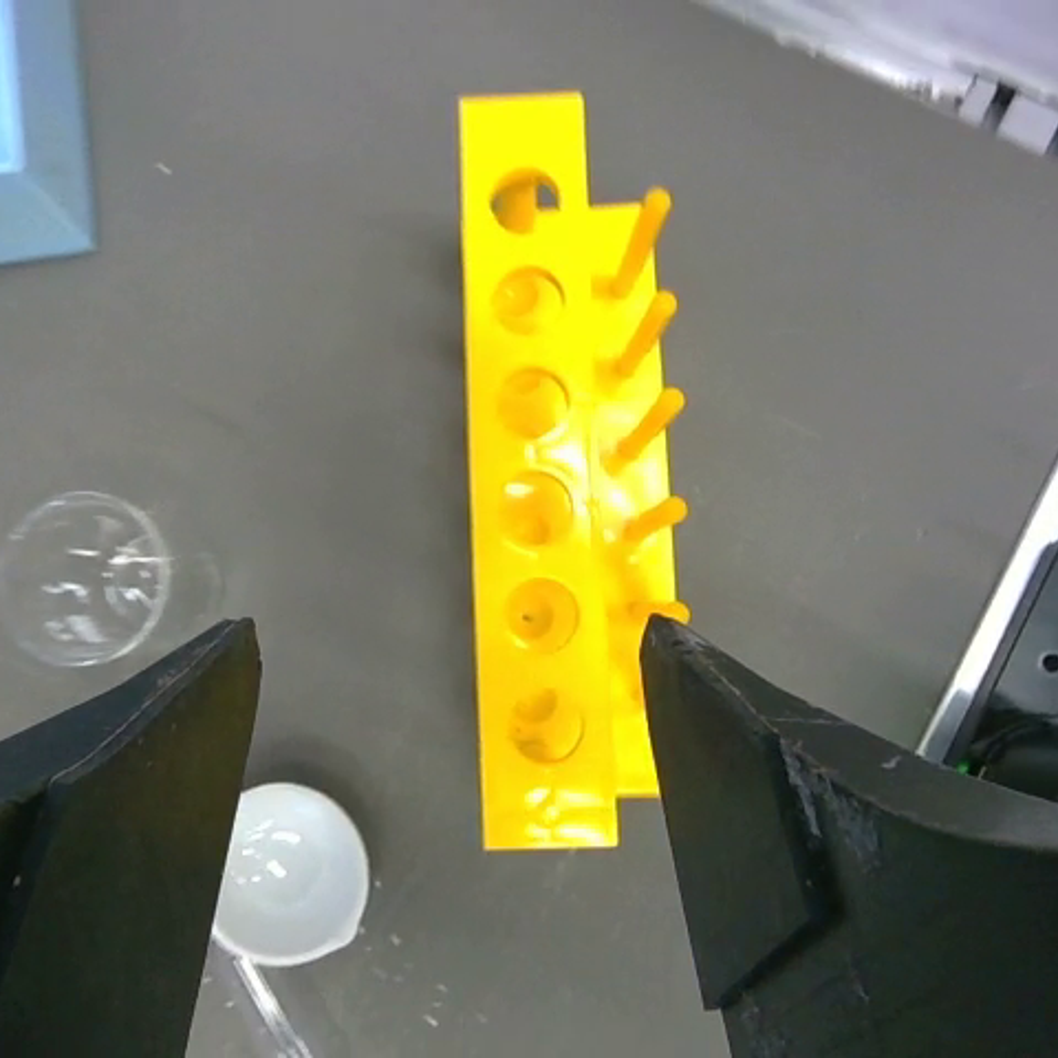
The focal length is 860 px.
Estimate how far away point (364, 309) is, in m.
0.360
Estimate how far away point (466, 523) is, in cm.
34.8
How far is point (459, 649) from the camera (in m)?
0.343
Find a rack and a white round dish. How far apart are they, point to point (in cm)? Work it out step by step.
Rack: pixel (549, 461), depth ≈ 25.5 cm
White round dish: pixel (283, 871), depth ≈ 32.3 cm
Gap in the image plane ≈ 17.5 cm
Depth gap = 32.3 - 25.5 = 6.8 cm
Straight-line distance = √(gap in the image plane² + depth gap²) = √(17.5² + 6.8²) = 18.8 cm
